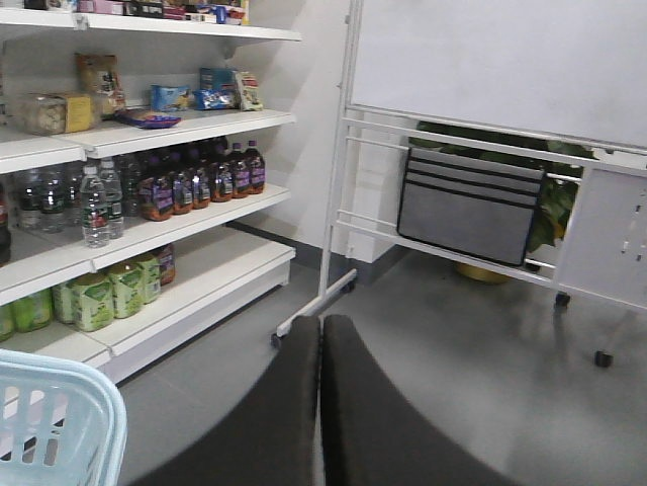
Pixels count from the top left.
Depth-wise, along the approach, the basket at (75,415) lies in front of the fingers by 7.6 inches.
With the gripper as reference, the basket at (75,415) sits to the left.
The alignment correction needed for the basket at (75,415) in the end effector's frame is 6.9 inches to the left and 7.3 inches down.
